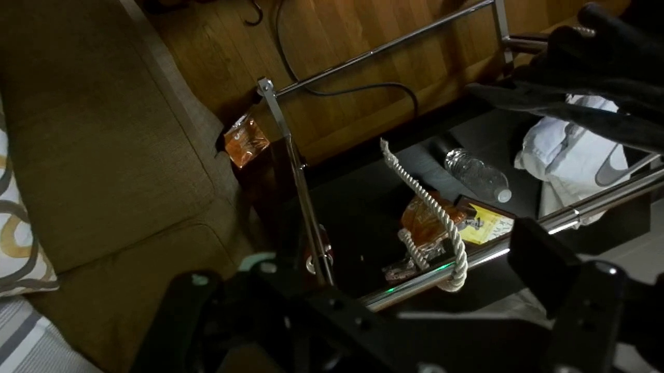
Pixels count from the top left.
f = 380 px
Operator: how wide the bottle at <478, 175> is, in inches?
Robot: 2.3 inches
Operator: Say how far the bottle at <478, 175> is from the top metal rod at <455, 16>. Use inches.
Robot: 23.3 inches
